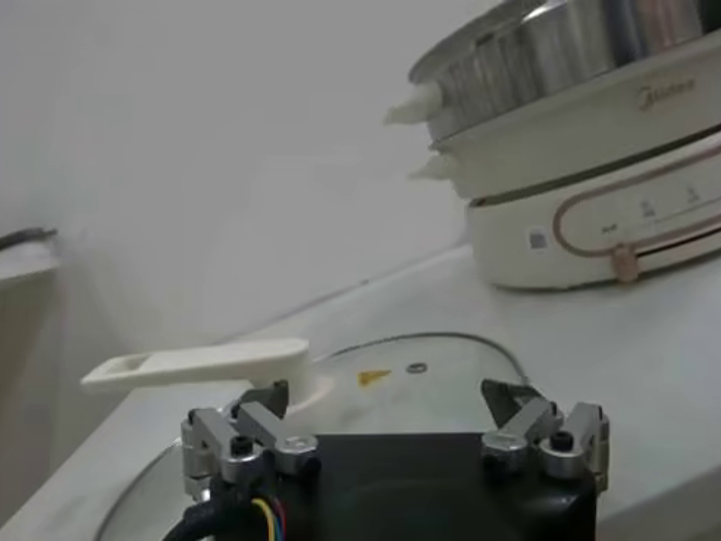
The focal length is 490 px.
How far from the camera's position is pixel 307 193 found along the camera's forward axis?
2.394 feet

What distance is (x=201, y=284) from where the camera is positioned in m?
0.731

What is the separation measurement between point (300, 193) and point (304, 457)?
1.994ft

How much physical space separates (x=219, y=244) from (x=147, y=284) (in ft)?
0.402

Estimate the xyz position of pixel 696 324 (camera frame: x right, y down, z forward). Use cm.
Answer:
(19.4, 3.1, 27.8)

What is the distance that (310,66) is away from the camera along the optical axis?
2.308 feet

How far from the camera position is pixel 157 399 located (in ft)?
1.863

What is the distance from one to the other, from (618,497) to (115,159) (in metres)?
0.718

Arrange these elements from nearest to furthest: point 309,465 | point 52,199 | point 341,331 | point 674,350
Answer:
point 309,465
point 674,350
point 341,331
point 52,199

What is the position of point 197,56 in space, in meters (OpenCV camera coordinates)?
(-0.229, -0.300, 0.680)

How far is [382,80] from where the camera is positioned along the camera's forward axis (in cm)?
72.1

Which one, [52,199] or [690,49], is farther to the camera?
[52,199]

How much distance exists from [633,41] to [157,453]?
469 millimetres

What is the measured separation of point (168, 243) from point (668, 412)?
66.2 centimetres

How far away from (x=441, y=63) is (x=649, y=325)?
0.254 metres

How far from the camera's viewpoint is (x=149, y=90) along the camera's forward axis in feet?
2.227

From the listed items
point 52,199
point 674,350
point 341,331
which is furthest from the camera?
point 52,199

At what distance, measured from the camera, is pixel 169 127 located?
690 mm

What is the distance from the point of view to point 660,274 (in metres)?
0.360

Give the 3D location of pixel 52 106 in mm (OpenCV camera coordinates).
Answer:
(-428, -226, 666)

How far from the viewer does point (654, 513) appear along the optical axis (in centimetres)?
17.8

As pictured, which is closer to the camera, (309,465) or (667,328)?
(309,465)

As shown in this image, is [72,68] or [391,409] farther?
[72,68]
